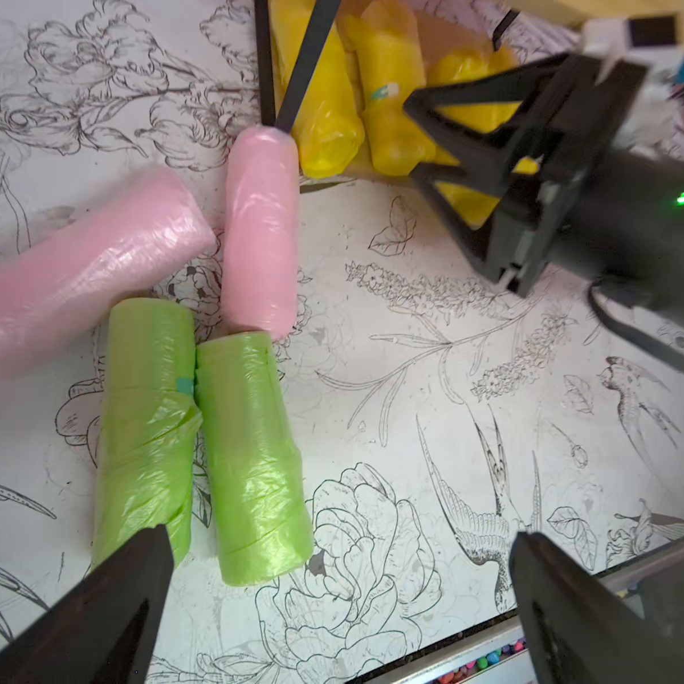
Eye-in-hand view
Input: Wider than 10 centimeters? I mean the green roll located at column 253, row 457. Reply YES or NO.
Output: NO
Input: Could you check which is nearer to the camera, the pink roll located at column 17, row 314 or the yellow roll located at column 329, row 134?
Output: The pink roll
